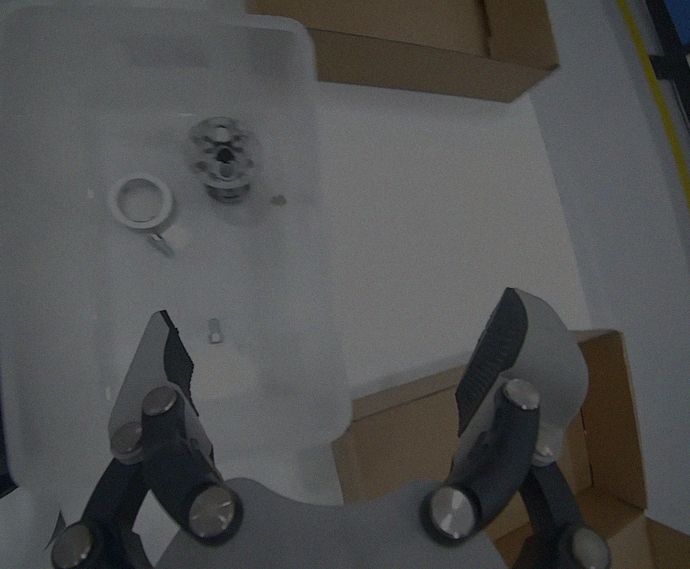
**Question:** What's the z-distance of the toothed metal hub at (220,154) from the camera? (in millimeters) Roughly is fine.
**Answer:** The image puts the toothed metal hub at (220,154) at a depth of 238 mm.

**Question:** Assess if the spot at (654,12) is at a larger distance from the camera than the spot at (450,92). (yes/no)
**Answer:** yes

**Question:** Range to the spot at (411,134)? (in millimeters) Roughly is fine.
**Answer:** The spot at (411,134) appears at a camera distance of 348 mm.

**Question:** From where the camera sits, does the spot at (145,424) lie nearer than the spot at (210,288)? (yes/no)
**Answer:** yes

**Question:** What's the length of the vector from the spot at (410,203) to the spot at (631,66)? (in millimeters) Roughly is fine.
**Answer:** The spot at (410,203) and the spot at (631,66) are 1753 mm apart.

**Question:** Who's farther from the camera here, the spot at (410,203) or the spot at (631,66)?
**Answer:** Between the spot at (410,203) and the spot at (631,66), the more distant from the lens is the spot at (631,66).

